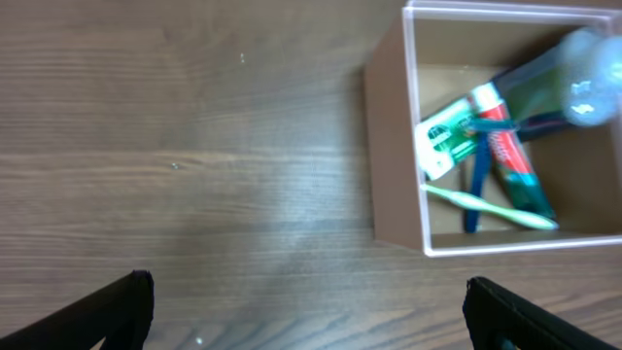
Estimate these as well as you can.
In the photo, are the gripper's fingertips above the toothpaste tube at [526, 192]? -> No.
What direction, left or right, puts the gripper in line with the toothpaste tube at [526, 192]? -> Should be right.
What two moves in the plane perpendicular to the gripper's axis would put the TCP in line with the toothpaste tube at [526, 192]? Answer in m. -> Shift 0.213 metres right and 0.079 metres down.
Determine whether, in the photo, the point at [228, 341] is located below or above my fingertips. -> In the photo, the point at [228, 341] is below the fingertips.
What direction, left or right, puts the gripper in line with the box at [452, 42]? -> Should be right.
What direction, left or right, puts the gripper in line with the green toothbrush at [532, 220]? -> Should be right.
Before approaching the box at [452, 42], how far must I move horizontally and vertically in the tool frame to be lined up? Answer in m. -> You'd move 0.129 metres right and 0.056 metres up.
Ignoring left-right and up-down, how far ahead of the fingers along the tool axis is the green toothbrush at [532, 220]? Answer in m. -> 0.189 metres forward.
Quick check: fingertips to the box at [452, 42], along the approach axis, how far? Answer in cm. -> Close to 24.1 centimetres.
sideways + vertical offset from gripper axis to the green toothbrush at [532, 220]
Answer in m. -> It's 0.219 metres right and 0.104 metres down.
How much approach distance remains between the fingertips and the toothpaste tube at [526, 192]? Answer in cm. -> Looks like 20.1 centimetres.
